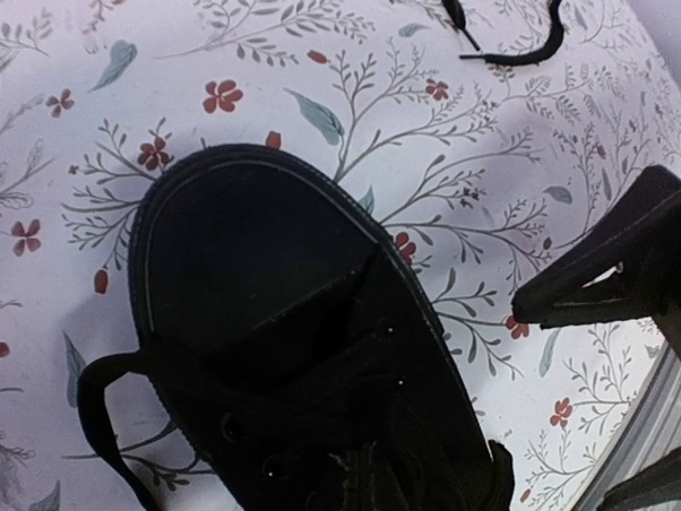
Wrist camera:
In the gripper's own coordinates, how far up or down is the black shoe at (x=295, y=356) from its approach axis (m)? Move the gripper 0.028 metres up.
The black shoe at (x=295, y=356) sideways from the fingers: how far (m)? Something like 0.016 metres left.
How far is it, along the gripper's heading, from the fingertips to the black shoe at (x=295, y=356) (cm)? I'd say 1.1 centimetres.
